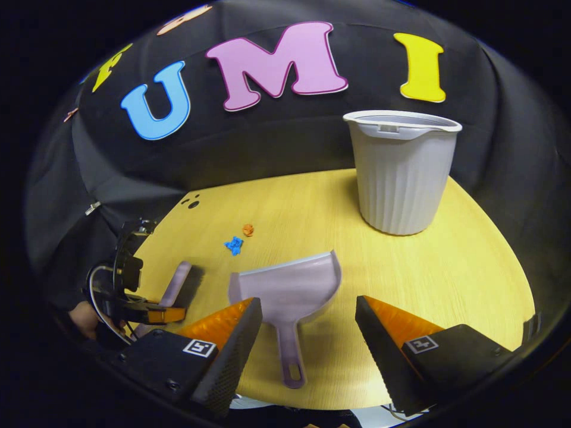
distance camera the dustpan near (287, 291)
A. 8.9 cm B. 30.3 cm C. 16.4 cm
B

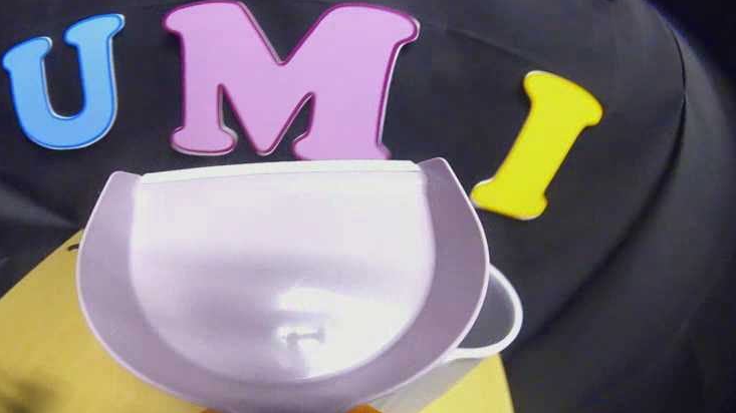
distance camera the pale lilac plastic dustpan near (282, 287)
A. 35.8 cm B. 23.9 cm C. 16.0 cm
C

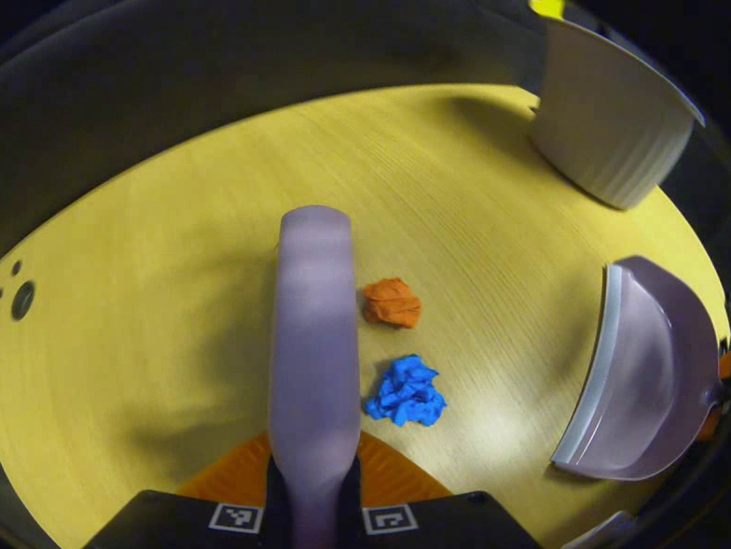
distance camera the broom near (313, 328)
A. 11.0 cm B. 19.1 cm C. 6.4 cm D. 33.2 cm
A

